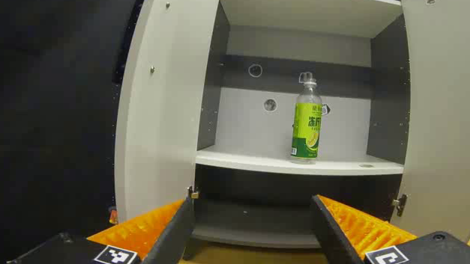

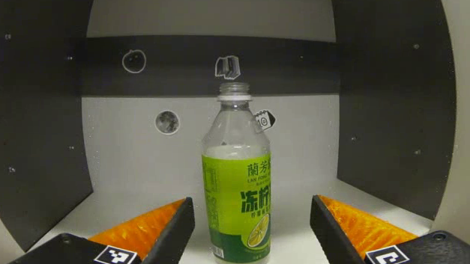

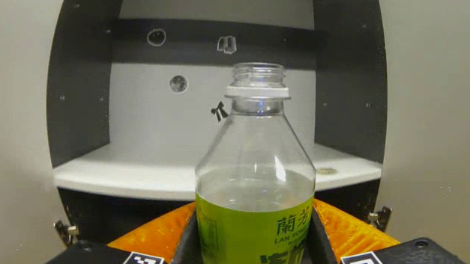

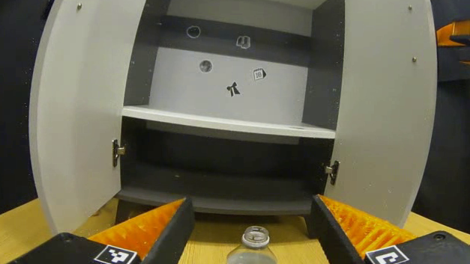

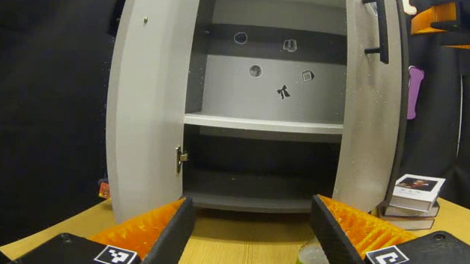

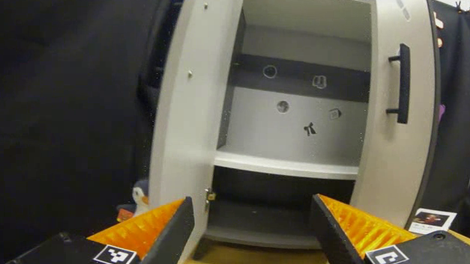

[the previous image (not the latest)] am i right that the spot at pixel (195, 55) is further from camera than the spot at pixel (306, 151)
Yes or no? No
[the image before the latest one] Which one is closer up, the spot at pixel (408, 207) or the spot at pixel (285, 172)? The spot at pixel (408, 207)
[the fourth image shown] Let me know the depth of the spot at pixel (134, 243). Approximately 9.7 cm
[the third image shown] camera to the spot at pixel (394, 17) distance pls Approximately 24.8 cm
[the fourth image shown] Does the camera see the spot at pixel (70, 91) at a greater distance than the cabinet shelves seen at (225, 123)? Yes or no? No
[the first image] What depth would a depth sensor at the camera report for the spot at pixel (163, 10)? Approximately 22.4 cm
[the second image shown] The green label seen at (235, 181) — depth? Approximately 17.4 cm
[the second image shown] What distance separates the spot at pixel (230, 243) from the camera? Approximately 19.1 cm
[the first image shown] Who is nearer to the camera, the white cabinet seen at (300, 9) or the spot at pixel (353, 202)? The white cabinet seen at (300, 9)
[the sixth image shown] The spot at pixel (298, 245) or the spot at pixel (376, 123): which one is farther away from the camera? The spot at pixel (298, 245)
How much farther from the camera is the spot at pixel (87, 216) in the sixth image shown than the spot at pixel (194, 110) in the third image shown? 33.7 cm
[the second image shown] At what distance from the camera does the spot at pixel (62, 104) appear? Approximately 27.8 cm
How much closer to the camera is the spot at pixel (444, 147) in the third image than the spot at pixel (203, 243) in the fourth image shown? 29.9 cm
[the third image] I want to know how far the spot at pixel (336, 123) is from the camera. Approximately 46.2 cm
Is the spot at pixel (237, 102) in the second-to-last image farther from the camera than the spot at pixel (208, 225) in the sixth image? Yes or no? Yes
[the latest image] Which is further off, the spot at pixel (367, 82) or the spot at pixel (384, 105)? The spot at pixel (367, 82)
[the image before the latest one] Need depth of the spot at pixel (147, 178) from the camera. Approximately 28.8 cm
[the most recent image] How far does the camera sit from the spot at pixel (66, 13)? Approximately 58.2 cm
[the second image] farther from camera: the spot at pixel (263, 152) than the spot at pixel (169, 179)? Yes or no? No
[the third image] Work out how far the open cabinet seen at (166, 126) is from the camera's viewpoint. Approximately 50.4 cm
